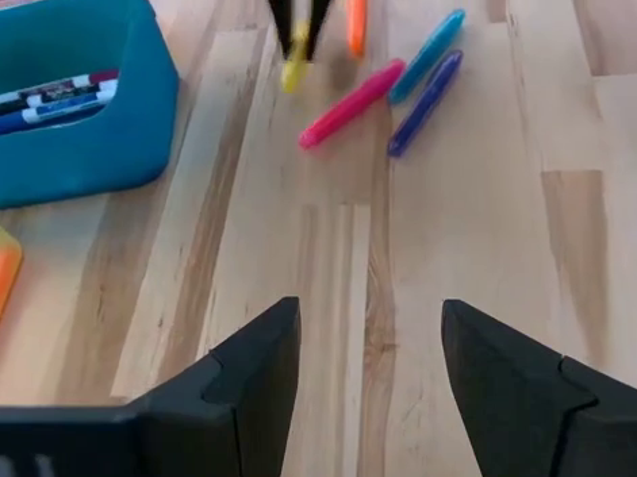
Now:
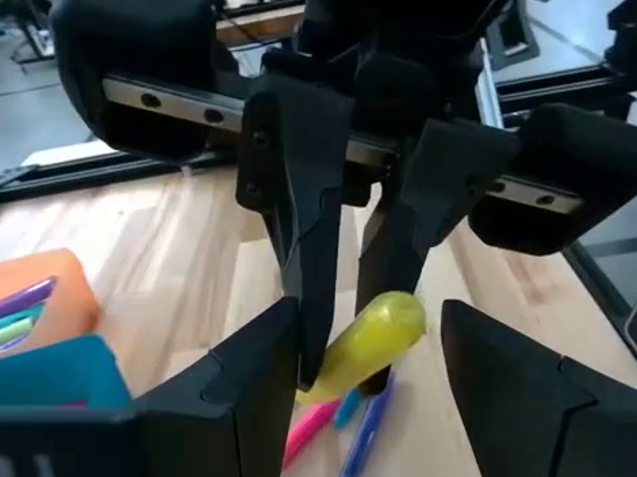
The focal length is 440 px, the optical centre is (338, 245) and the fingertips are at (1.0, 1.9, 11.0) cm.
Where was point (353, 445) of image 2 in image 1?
[410, 112]
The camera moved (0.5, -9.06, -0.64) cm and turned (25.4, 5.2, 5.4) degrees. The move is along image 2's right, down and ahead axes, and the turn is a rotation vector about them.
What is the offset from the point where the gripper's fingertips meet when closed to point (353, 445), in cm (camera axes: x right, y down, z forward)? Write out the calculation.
Same point in image 1: (410, 112)
Lens distortion: small
Corrected for the turn = (410, 112) rotated by (-25.4, -5.2, -5.4) degrees = (364, 308)
Disparity in y = 308 - 445 = -137 px
Pixels from centre = 308 - 245 = 63 px
Depth = (focal length * move down - pixels from centre * move ahead) / disparity = (440 * (-9.06) - 63 * (-0.64)) / (-137) = (-3986.4 - (-40.32)) / (-137) = -3946.08 / (-137) = 28.8 cm
Right of the camera = (x - centre x) * depth / focal length = (353 - 338) * 28.8 / 440 = 1.0 cm
Down from the camera = (y - centre y) * depth / focal length = (445 - 245) * 28.8 / 440 = 13.1 cm
From the fingertips = (right, down, depth) - fingertips = (1.0, 13.1, 28.8) - (1.0, 1.9, 11.0) = (0.0, 11.2, 17.8) cm
Between the fingers? no
